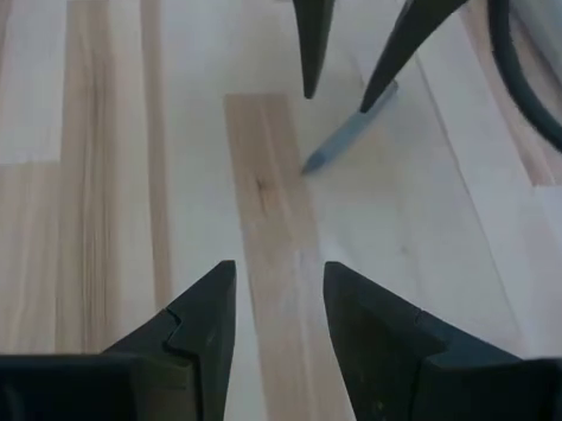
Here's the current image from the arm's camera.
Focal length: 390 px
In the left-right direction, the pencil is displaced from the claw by 4.9 centimeters to the right.
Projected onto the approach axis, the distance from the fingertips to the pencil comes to 13.1 centimeters.
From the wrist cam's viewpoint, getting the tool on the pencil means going up.
